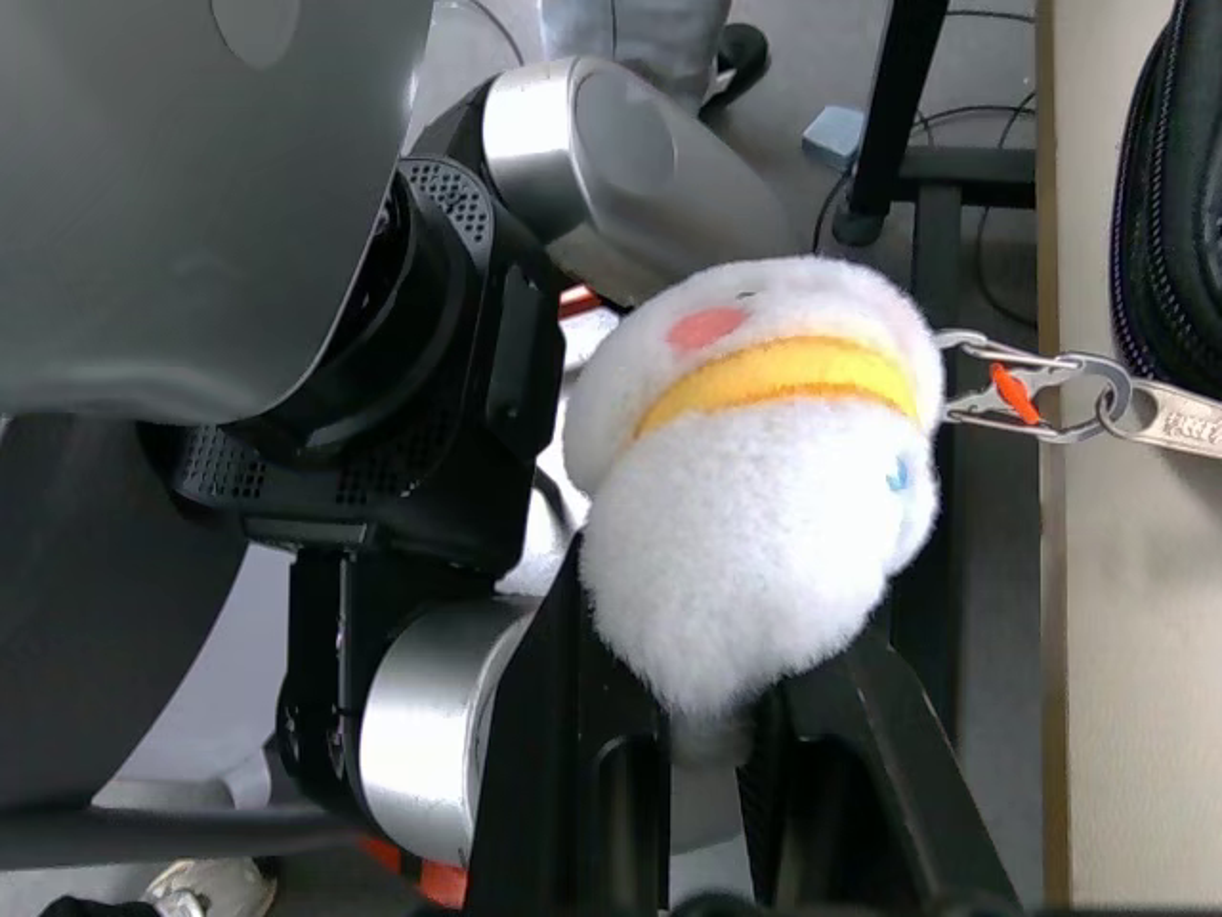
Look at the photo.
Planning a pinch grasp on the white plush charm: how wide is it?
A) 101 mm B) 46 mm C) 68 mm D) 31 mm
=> D
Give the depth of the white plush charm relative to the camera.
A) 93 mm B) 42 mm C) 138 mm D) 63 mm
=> D
